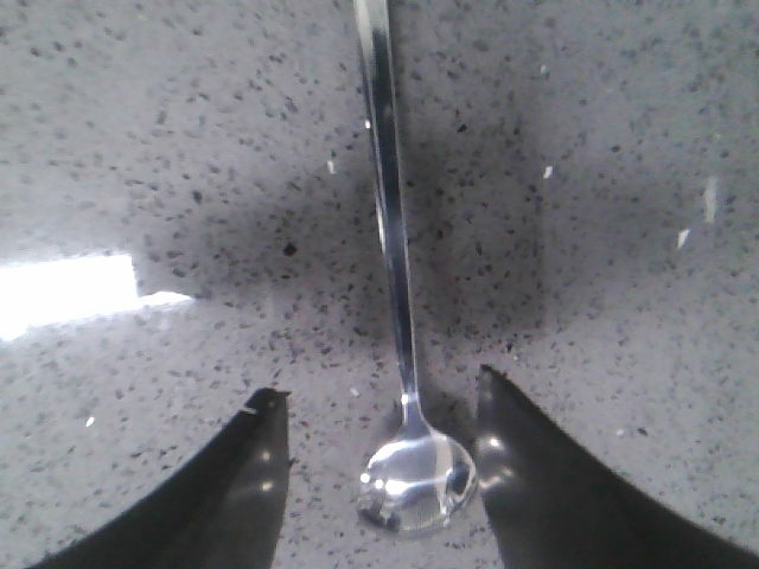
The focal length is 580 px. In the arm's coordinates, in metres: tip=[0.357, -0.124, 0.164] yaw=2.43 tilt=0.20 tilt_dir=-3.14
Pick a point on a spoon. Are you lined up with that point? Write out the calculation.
Spoon: at (420, 477)
Where the gripper would land: (361, 345)
Error right in the image ≈ 0.016 m
Error up in the image ≈ -0.043 m
Image right, in the arm's axes = (cos(yaw), sin(yaw)) = (cos(2.43), sin(2.43)) = (-0.757, 0.653)
Image up, in the arm's axes = (-sin(yaw), cos(yaw)) = (-0.653, -0.757)
Move = error right × image right + error up × image up = 0.016 × (-0.757, 0.653) + (-0.043) × (-0.653, -0.757) = (0.016, 0.043) m
Target = tip + move = (0.357, -0.124) + (0.016, 0.043) = (0.373, -0.081) m
Distance to move = √(0.016² + 0.043²) = 0.046 m
Lined up (within 0.02 m)? 0.046 ≥ 0.02, so no
